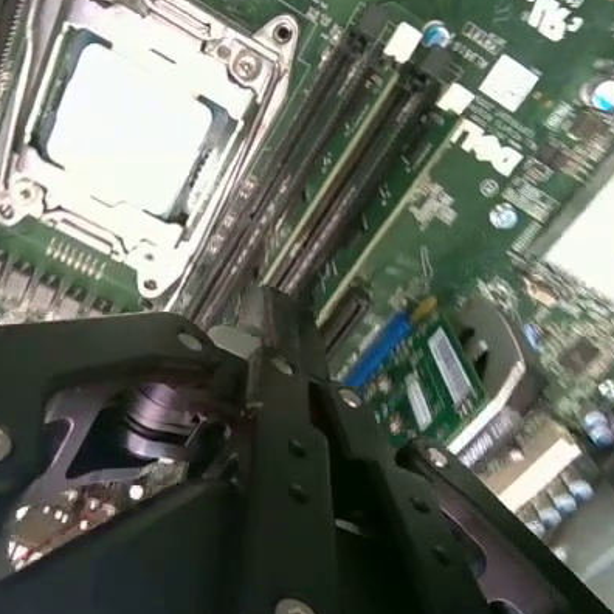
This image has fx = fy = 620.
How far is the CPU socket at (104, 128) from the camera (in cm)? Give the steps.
True span ≈ 7.9 cm
Endpoints: (6, 104), (248, 164)
Span in the image = √((248 − 6)² + (164 − 104)²) = 249 px
Distance = focal length × true span / span in the image = 620 × 7.9 / 249 = 19.7 cm
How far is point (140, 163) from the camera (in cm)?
19.7
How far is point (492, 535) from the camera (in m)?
0.108
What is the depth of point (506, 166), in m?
0.197
